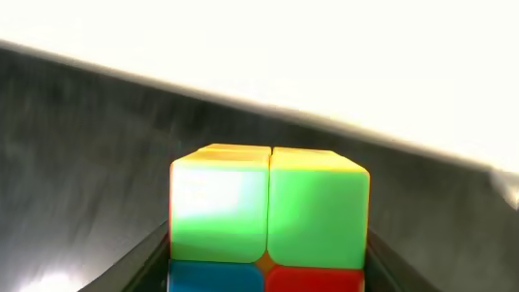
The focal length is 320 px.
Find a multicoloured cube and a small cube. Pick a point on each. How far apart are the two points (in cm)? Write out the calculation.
Multicoloured cube: at (269, 211), depth ≈ 8.2 cm
Small cube: at (297, 284), depth ≈ 6.9 cm
Gap in the image plane ≈ 1.4 cm
Depth gap = 8.2 - 6.9 = 1.3 cm
Total distance = √(gap in the image plane² + depth gap²) = √(1.4² + 1.3²) = 1.9 cm
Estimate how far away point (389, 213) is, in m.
0.286
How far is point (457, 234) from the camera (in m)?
0.294
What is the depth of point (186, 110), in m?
0.270
